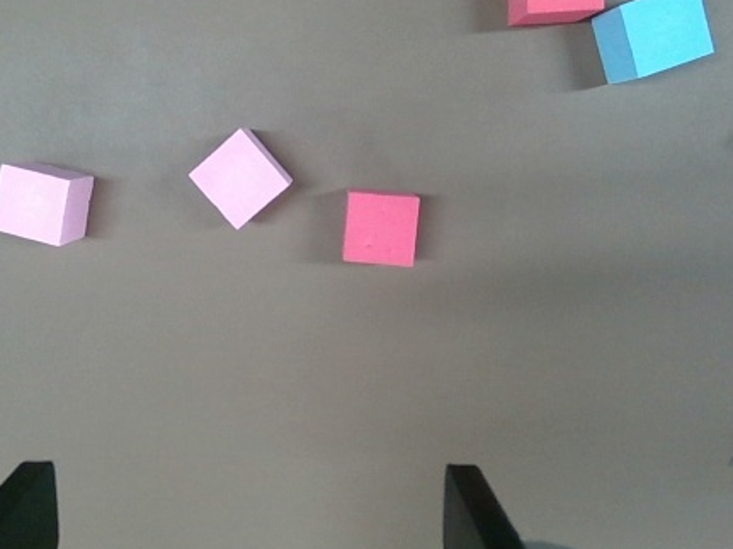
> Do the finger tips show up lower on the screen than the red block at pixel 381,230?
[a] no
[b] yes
[b] yes
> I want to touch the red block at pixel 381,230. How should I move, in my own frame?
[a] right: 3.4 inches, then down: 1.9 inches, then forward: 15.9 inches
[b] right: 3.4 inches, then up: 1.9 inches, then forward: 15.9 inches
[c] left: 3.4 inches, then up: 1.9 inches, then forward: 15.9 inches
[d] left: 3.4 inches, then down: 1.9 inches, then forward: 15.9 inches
[b] right: 3.4 inches, then up: 1.9 inches, then forward: 15.9 inches
